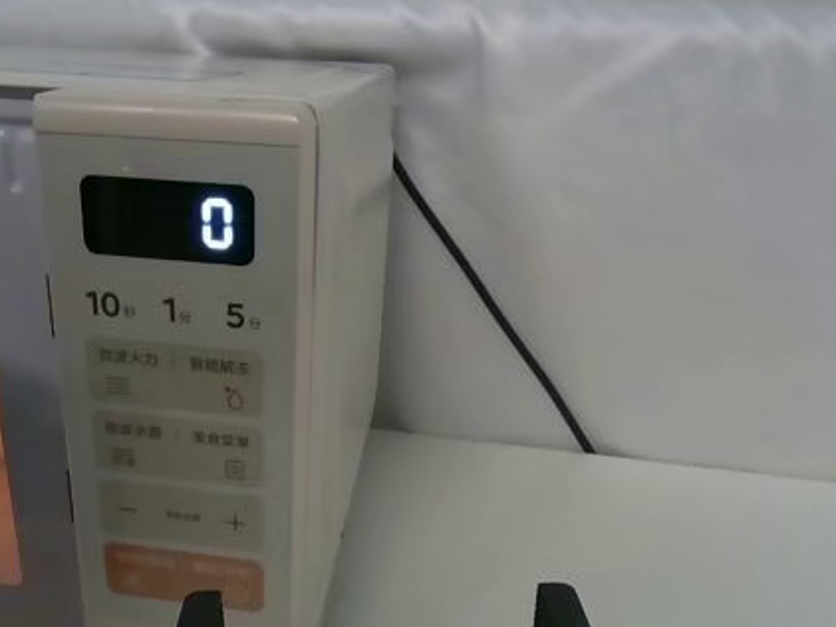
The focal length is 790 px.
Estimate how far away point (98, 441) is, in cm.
26.3
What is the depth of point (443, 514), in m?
0.48
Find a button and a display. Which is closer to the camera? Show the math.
Button: at (138, 510), depth ≈ 27.1 cm
Display: at (134, 217), depth ≈ 23.1 cm
Comparison: 23.1 < 27.1
Closer to the camera: display
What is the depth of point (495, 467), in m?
0.54
